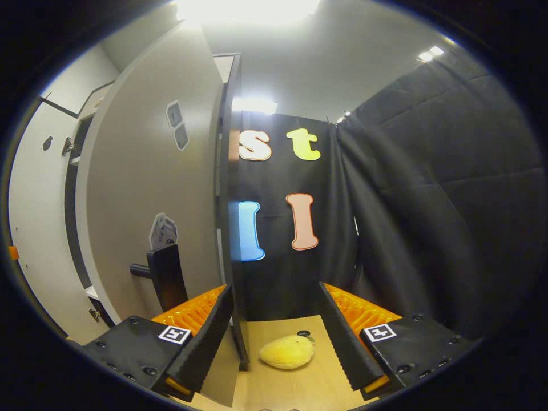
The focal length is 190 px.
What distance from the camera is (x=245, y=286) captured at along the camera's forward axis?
0.78m

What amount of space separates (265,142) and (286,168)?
8.41 inches

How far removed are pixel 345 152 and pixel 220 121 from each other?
96.7 centimetres

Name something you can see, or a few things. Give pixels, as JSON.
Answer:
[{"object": "wooden tabletop", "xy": [301, 388]}, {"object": "yellow fruit", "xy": [287, 351]}]

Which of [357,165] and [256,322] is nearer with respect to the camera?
[256,322]

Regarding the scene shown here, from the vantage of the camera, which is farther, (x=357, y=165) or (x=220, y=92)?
(x=357, y=165)

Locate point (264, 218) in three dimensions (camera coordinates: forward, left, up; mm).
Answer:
(851, 44, -72)

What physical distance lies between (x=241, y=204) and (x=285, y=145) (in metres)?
0.49

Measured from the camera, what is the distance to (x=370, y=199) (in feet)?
2.81

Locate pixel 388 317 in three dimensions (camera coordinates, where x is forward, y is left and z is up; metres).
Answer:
(0.074, -0.070, -0.076)

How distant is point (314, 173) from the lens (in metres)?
1.02

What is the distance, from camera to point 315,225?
942 millimetres

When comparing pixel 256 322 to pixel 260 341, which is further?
pixel 256 322

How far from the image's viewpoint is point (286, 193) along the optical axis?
923 mm

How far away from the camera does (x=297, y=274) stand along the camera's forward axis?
86.3 cm

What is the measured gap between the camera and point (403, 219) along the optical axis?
63.4 centimetres

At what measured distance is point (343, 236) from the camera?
96.2 cm

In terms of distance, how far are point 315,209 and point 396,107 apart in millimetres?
745
